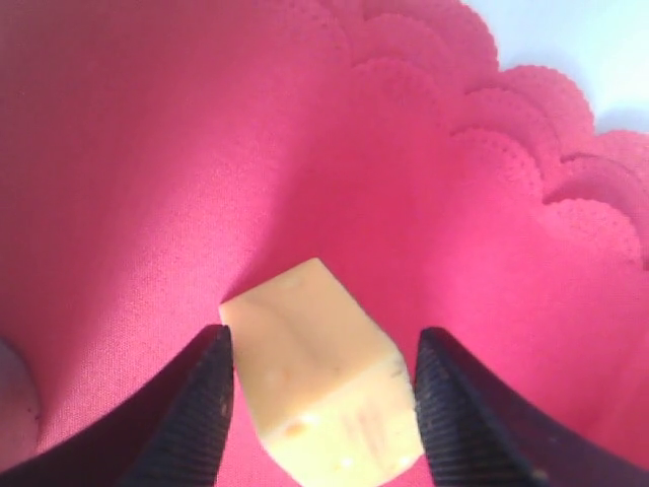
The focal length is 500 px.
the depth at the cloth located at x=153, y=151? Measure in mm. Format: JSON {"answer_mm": 135}
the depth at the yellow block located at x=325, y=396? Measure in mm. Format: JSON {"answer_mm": 105}
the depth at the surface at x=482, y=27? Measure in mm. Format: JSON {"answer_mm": 156}
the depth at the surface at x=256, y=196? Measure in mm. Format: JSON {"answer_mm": 141}
